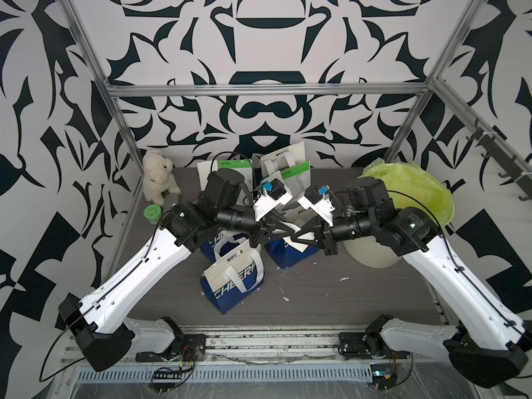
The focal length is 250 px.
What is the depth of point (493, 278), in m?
0.710
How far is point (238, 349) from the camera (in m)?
0.756
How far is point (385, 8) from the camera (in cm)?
78.3
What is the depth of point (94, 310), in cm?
39.0
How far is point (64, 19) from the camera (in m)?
0.764
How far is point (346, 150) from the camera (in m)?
1.209
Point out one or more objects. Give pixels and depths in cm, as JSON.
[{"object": "white plush bear toy", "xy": [159, 177], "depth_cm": 97.9}]
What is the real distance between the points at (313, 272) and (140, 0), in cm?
104.8
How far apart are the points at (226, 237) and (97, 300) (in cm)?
44.3
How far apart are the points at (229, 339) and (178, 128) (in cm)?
85.4
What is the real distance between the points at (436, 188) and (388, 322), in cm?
42.8
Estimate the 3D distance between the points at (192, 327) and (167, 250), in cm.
49.6
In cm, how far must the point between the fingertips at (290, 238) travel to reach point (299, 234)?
3.0
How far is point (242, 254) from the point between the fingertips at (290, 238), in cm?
16.5
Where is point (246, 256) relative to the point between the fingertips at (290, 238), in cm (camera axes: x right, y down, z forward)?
-11.0, 7.1, 11.1
